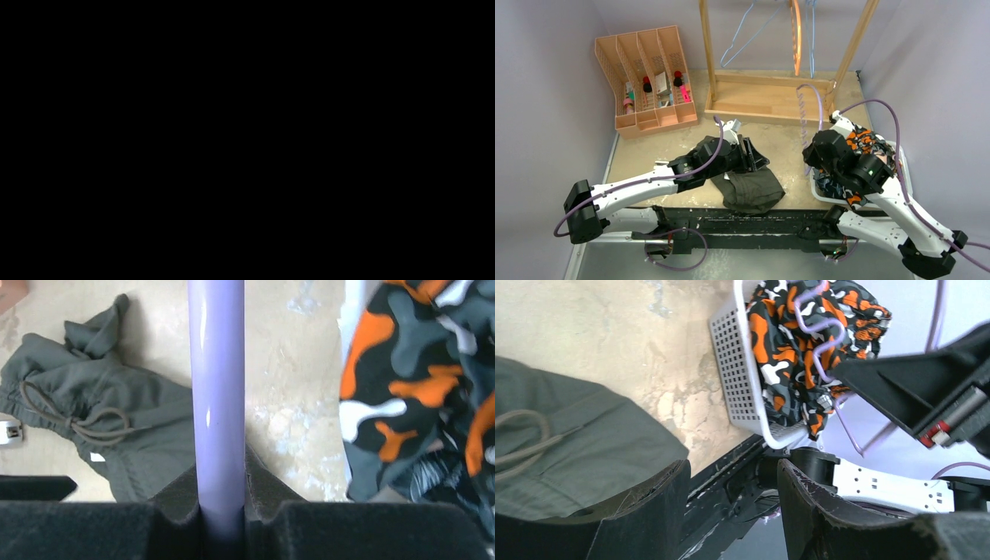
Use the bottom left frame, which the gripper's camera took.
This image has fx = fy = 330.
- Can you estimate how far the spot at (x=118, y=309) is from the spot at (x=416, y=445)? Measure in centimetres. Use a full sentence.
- The spot at (x=118, y=309) lies at a distance from the spot at (x=416, y=445) of about 37.5 cm.
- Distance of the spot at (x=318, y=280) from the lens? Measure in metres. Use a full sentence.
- The estimated depth of the spot at (x=318, y=280) from the camera is 0.356 m.
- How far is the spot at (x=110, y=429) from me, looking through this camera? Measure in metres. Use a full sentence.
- The estimated depth of the spot at (x=110, y=429) from the camera is 0.357 m.
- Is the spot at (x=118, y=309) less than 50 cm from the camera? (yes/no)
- yes
